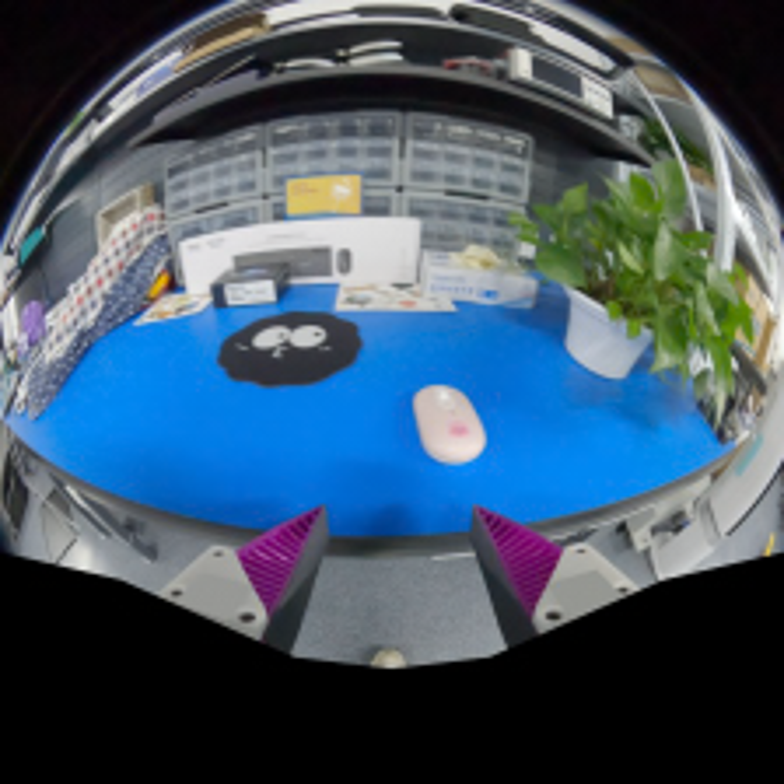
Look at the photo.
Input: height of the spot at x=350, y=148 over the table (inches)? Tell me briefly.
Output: The spot at x=350, y=148 is 11.7 in above the table.
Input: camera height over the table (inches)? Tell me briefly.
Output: The lens's height over the table is 8.7 in.
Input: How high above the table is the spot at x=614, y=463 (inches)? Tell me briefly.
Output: The spot at x=614, y=463 is 0.0 in above the table.
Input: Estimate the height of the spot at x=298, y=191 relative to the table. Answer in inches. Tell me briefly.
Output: The spot at x=298, y=191 is 8.1 in above the table.
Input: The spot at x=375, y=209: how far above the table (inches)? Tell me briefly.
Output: The spot at x=375, y=209 is 6.0 in above the table.
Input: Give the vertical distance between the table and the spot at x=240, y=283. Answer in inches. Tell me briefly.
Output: The spot at x=240, y=283 is 1.9 in above the table.
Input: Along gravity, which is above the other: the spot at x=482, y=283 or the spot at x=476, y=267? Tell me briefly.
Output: The one that's higher is the spot at x=476, y=267.
